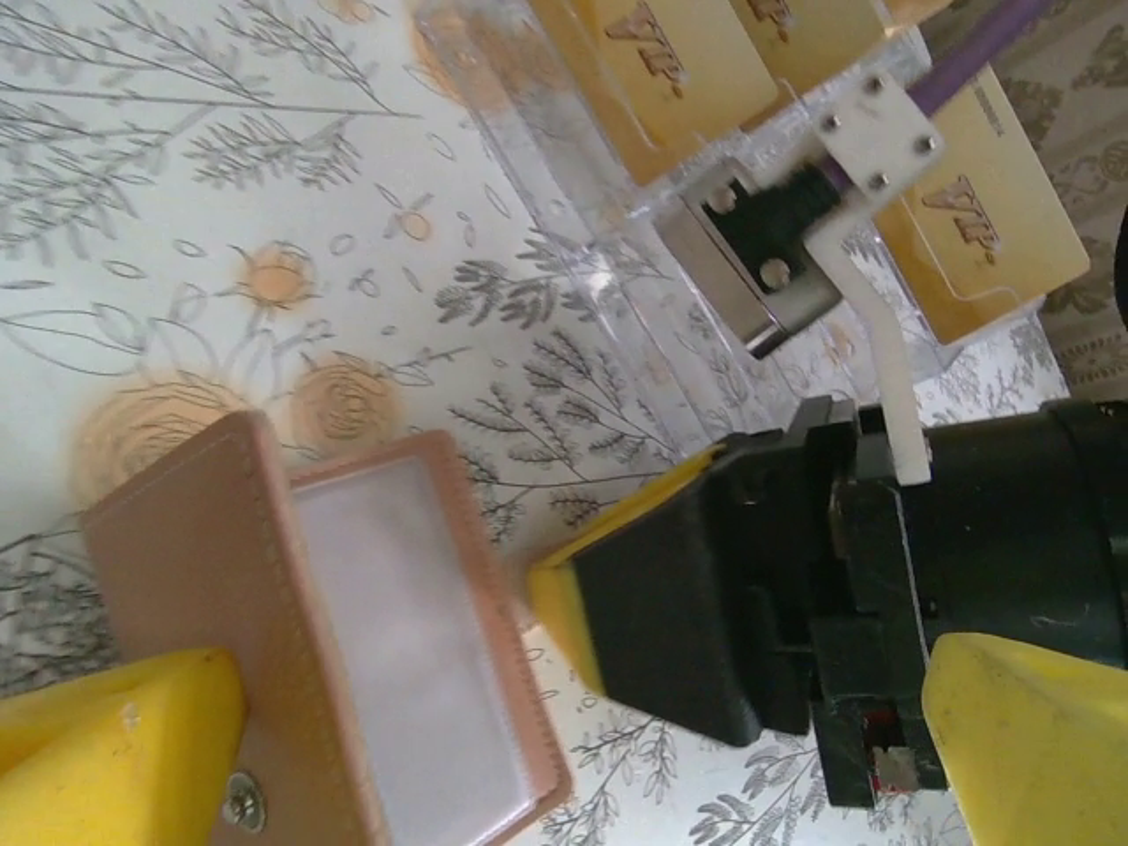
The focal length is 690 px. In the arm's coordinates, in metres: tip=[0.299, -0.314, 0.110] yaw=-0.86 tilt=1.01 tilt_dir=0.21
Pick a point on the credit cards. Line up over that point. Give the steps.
Credit cards: pixel (681, 55)
Where the gripper would land: (368, 689)
Error right in the image ≈ 0.068 m
Error up in the image ≈ 0.195 m
Image right, in the arm's axes = (cos(yaw), sin(yaw)) = (cos(-0.86), sin(-0.86)) = (0.652, -0.758)
Image up, in the arm's axes = (-sin(yaw), cos(yaw)) = (0.758, 0.652)
Move = error right × image right + error up × image up = 0.068 × (0.652, -0.758) + 0.195 × (0.758, 0.652) = (0.192, 0.076) m
Goal = tip + move = (0.299, -0.314) + (0.192, 0.076) = (0.491, -0.238) m
Length of the move = √(0.192² + 0.076²) = 0.206 m
Lined up before the move (within 0.02 m)? 0.206 ≥ 0.02, so no
